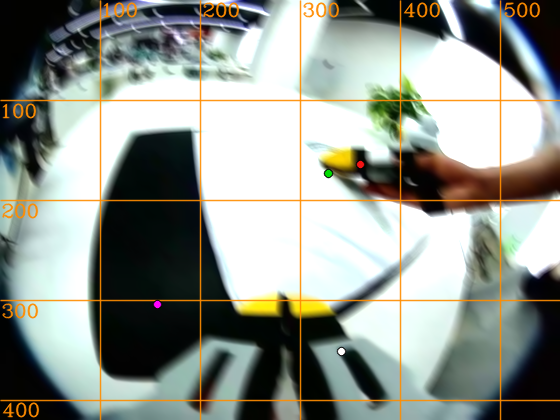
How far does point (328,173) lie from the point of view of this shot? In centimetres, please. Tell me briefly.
Its depth is about 27 centimeters.

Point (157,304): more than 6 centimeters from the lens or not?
yes

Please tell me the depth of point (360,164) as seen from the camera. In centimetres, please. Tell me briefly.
Around 22 centimeters.

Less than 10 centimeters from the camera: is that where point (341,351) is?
yes

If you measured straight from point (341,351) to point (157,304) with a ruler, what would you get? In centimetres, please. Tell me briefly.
I get 11 centimeters.

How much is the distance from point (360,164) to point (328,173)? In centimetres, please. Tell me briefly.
Around 5 centimeters.

